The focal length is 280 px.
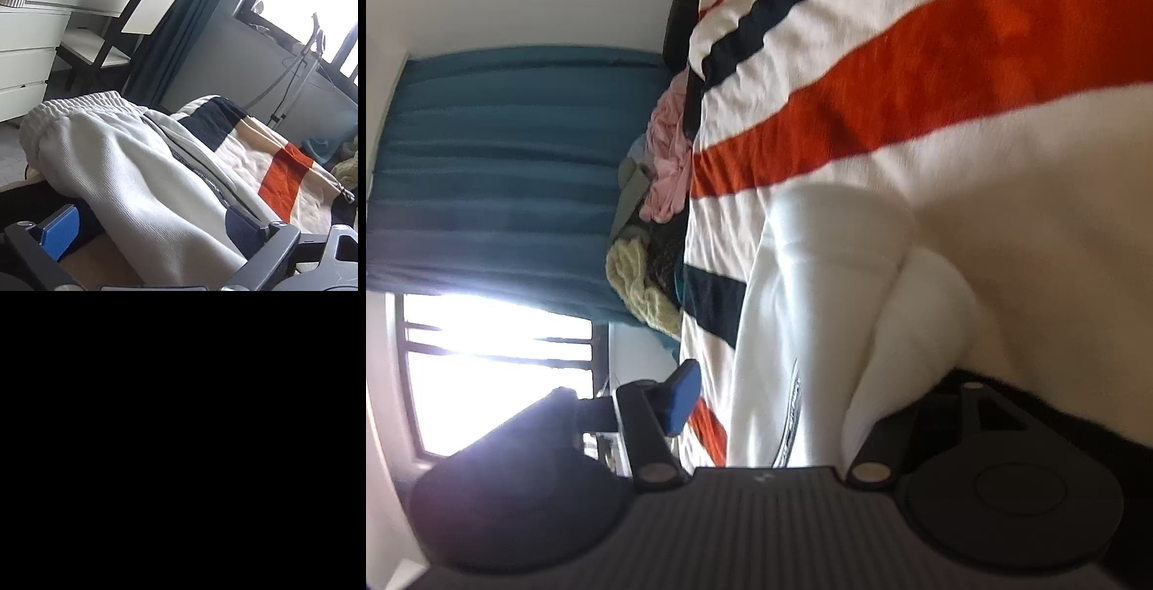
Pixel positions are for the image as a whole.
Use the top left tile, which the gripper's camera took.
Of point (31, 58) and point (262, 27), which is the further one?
point (262, 27)

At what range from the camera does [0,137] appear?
1.183 meters

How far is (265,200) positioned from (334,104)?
151.6cm

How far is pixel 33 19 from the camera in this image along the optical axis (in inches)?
36.15

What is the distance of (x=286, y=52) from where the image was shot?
5.803 feet

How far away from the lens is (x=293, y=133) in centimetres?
184.6

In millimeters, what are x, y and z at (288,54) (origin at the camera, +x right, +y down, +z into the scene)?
(752, -605, 1767)

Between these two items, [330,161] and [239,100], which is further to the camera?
[239,100]

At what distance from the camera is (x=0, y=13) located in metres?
0.770

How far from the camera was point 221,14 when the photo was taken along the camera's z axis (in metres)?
1.841

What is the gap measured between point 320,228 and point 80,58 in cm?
127.1

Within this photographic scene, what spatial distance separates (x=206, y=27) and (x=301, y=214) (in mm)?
1661

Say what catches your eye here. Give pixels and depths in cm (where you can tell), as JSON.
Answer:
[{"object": "chair", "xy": [127, 29], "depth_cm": 128.1}, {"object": "white dresser", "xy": [17, 29], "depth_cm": 88.1}, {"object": "white ribbed garment", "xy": [135, 173]}]

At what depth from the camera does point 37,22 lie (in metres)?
0.946

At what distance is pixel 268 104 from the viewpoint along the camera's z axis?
5.976 ft

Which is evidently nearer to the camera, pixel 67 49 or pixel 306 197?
pixel 306 197

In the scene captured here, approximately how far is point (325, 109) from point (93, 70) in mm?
1471

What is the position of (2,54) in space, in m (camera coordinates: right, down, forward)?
(-0.666, -0.351, 0.895)
